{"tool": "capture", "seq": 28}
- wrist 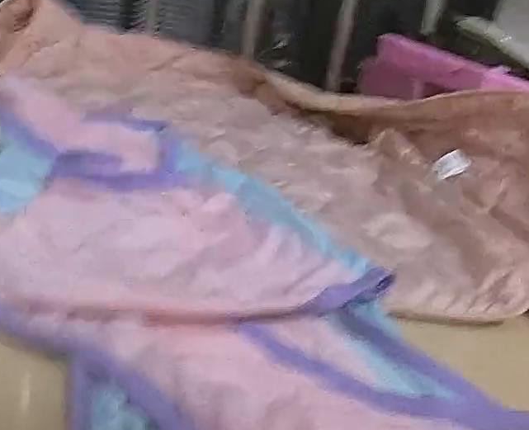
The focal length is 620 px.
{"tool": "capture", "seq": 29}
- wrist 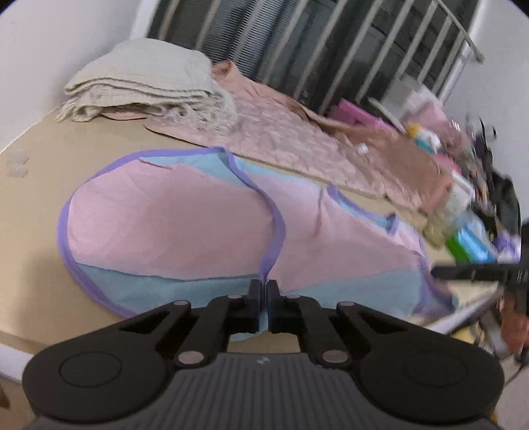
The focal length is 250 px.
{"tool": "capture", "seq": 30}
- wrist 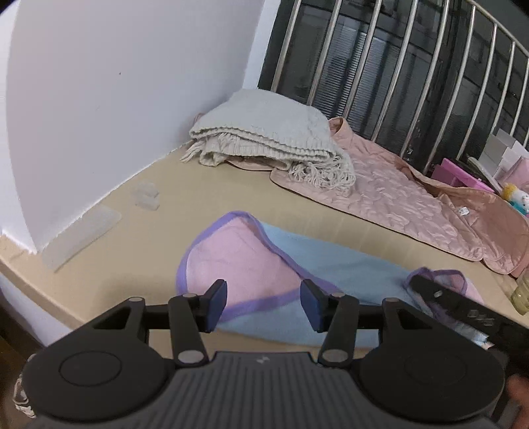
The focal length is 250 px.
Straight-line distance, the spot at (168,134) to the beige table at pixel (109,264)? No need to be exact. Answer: They're about 31cm apart.
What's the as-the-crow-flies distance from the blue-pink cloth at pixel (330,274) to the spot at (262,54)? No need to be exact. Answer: Approximately 86cm.
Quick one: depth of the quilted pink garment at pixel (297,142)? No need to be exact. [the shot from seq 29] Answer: It's roughly 54cm from the lens.
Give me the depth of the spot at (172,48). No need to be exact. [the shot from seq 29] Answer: That's 43cm.
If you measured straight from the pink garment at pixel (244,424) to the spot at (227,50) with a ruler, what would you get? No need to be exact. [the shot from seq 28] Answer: ~70cm
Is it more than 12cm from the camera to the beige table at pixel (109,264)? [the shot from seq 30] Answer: Yep
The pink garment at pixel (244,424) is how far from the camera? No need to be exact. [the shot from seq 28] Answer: Looks like 21cm.
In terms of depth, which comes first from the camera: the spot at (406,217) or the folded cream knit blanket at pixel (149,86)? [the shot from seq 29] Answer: The folded cream knit blanket at pixel (149,86).
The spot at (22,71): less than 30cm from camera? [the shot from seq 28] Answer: Nope
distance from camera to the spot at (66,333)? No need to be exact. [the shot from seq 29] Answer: About 11cm from the camera.
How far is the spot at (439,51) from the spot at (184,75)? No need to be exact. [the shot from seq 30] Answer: Straight line: 95cm.
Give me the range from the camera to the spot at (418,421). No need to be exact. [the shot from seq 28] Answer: About 24cm from the camera.
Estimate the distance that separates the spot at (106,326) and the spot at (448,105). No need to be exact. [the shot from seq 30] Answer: ~109cm
